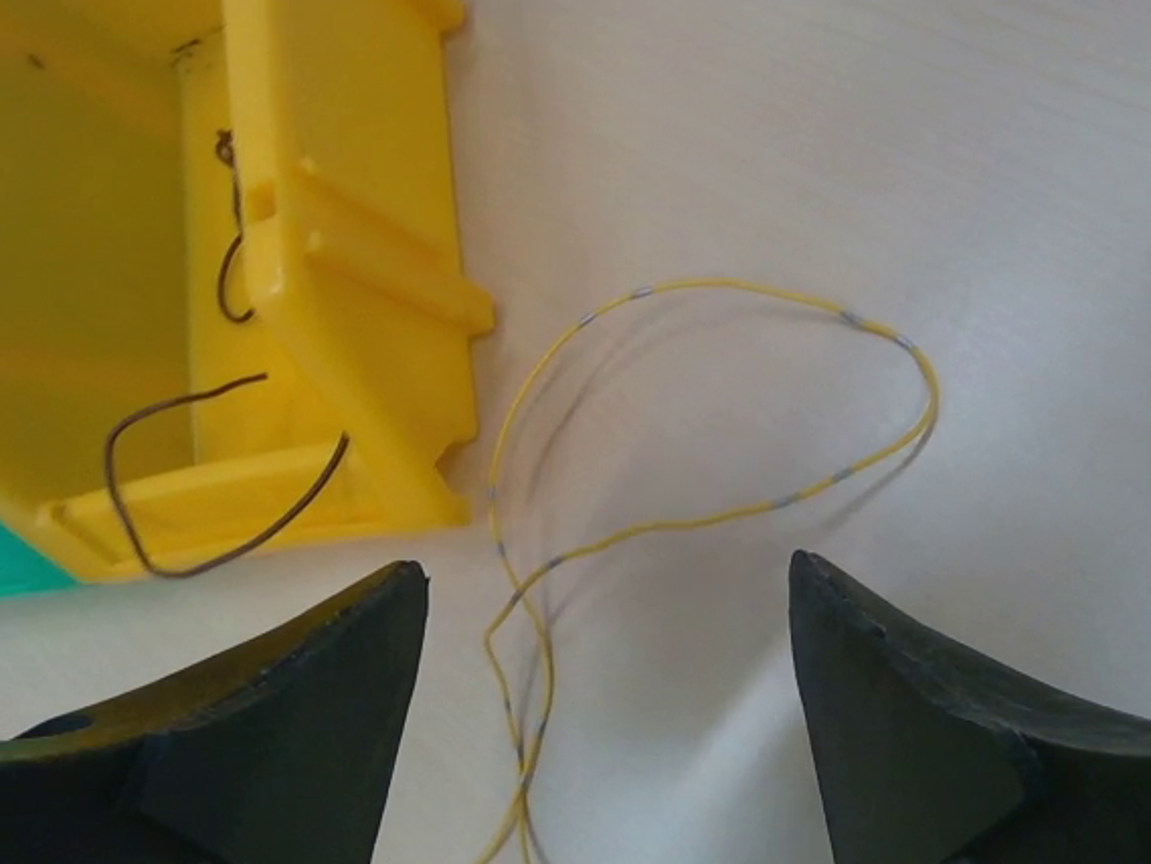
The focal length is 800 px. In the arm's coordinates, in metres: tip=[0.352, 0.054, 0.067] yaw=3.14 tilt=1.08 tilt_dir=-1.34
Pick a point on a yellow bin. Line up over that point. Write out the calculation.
Yellow bin: pixel (114, 85)
Spot straight below the gripper: (678, 585)
Error right in the picture ≈ -0.160 m
Error up in the picture ≈ 0.150 m
Picture right, in the arm's axes = (cos(yaw), sin(yaw)) = (cos(3.14), sin(3.14)) = (-1.000, 0.002)
Picture up, in the arm's axes = (-sin(yaw), cos(yaw)) = (-0.002, -1.000)
Move = error right × picture right + error up × picture up = -0.160 × (-1.000, 0.002) + 0.150 × (-0.002, -1.000) = (0.160, -0.150) m
Target = tip + move = (0.352, 0.054) + (0.160, -0.150) = (0.512, -0.096) m
Distance to move = √(0.160² + (-0.150)²) = 0.219 m
Already lined up (within 0.02 m)? 0.219 ≥ 0.02, so no
